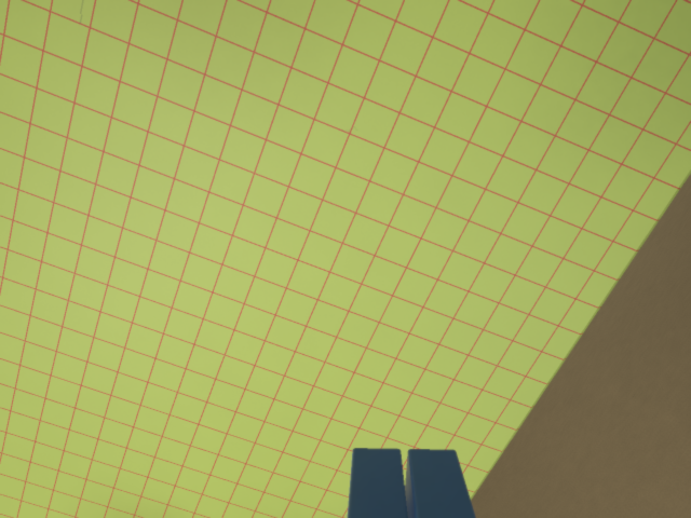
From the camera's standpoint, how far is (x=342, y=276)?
222 mm

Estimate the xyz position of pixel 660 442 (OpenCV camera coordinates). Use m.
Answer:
(0.675, 0.395, 1.305)

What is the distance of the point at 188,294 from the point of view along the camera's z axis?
22.7 centimetres

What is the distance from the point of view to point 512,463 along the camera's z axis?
1343mm

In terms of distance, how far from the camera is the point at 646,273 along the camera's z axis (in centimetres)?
113.9

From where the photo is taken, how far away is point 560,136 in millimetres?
198

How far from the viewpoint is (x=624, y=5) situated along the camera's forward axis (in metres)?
0.181

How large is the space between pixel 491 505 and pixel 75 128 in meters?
1.407

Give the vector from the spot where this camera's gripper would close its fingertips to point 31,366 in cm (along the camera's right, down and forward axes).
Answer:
(-13.5, 0.2, 14.0)

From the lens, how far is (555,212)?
0.686 ft

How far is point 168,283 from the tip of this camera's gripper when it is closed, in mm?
147

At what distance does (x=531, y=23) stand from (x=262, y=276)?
12.3 cm

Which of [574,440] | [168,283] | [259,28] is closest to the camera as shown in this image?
[259,28]

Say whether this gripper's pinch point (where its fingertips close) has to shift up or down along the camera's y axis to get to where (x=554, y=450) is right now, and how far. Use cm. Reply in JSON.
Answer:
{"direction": "down", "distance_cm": 37.6}

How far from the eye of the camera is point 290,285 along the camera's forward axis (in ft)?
0.736

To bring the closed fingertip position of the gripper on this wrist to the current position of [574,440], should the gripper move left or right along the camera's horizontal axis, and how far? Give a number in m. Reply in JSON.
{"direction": "right", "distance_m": 0.485}

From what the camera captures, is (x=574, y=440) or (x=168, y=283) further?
(x=574, y=440)

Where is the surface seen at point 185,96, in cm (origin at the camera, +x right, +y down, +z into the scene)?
(-5.2, -5.3, 19.7)

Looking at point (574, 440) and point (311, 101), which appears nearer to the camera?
point (311, 101)

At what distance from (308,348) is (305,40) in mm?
113

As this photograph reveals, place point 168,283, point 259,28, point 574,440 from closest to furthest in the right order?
point 259,28
point 168,283
point 574,440

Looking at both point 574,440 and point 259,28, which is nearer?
point 259,28

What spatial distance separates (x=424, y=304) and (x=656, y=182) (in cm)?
8.9

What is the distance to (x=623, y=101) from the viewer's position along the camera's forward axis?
7.59 inches

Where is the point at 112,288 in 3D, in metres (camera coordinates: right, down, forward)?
(-0.087, 0.011, 0.228)

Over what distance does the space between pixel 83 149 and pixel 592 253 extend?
179 mm

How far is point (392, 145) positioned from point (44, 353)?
0.523 ft
